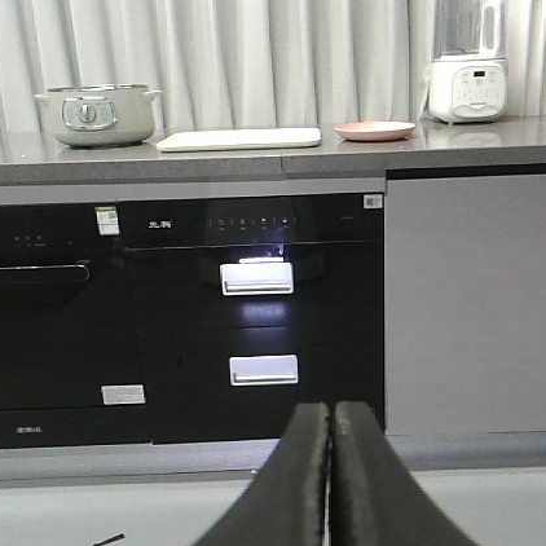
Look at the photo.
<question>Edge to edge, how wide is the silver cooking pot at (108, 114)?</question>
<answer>0.13 m.</answer>
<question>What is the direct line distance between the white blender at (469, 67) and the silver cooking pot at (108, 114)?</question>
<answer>0.93 m.</answer>
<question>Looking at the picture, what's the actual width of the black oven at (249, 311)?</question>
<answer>0.57 m.</answer>
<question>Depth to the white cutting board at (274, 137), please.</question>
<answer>1.59 m.</answer>
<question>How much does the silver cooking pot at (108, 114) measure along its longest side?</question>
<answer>0.25 m.</answer>
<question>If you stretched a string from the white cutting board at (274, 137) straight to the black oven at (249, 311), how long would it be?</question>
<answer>0.44 m.</answer>
